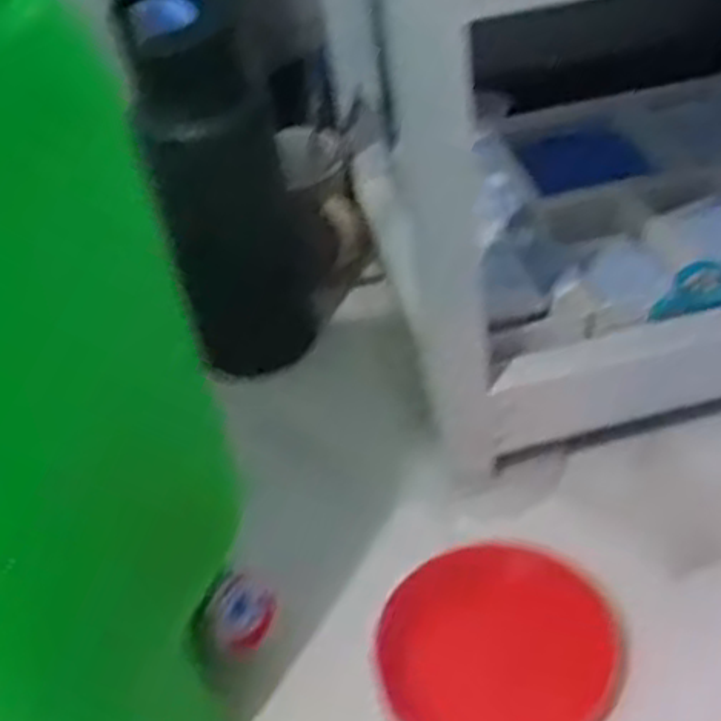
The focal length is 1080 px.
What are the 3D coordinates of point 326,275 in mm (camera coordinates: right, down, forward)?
(-24, -62, 789)

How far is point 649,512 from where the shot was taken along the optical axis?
0.63 metres

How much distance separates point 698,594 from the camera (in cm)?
58.9

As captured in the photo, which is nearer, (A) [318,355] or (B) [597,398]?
(B) [597,398]

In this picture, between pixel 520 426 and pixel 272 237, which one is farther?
pixel 272 237

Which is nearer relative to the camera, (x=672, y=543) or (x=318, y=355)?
(x=672, y=543)

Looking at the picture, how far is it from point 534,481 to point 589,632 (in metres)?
0.10

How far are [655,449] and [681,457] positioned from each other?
17 mm

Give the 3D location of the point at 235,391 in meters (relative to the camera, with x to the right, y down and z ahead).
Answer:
(-0.081, 0.019, 0.728)

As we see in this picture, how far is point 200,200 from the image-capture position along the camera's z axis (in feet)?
2.37

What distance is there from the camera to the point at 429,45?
2.041 feet

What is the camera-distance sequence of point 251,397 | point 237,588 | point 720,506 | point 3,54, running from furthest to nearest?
point 251,397
point 720,506
point 237,588
point 3,54

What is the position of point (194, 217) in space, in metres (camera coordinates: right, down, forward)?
(-0.110, -0.096, 0.731)

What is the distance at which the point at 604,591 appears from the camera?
0.59 meters

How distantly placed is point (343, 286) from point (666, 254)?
0.820 ft

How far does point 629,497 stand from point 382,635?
172 mm

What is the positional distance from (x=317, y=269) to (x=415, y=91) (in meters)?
0.16

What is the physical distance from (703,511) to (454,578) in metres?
0.16

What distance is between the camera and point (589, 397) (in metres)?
0.62

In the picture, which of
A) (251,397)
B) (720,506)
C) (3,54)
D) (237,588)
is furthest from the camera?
(251,397)

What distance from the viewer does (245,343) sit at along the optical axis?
2.615 feet

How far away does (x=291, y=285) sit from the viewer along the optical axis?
785 millimetres

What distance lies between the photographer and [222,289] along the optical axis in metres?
0.77
